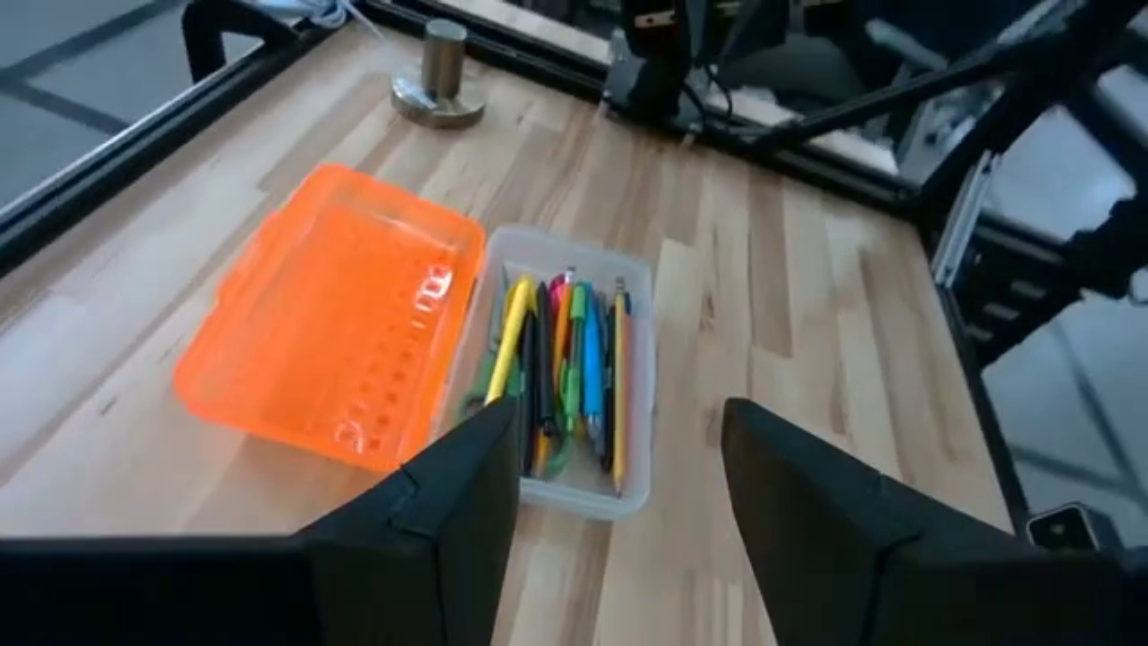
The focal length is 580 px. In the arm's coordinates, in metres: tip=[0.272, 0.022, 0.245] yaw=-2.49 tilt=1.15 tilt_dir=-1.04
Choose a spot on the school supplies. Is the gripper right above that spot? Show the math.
School supplies: at (565, 366)
Spot straight below the gripper: below the image
Offset right in the image ≈ 0.035 m
Offset up in the image ≈ 0.204 m
Image right, in the arm's axes = (cos(yaw), sin(yaw)) = (cos(-2.49), sin(-2.49)) = (-0.795, -0.606)
Image up, in the arm's axes = (-sin(yaw), cos(yaw)) = (0.606, -0.795)
Move = offset right × image right + offset up × image up = 0.035 × (-0.795, -0.606) + 0.204 × (0.606, -0.795) = (0.096, -0.183) m
Goal = tip + move = (0.272, 0.022) + (0.096, -0.183) = (0.368, -0.161) m
Length of the move = √(0.096² + (-0.183)²) = 0.207 m
Lined up (within 0.02 m)? 0.207 ≥ 0.02, so no
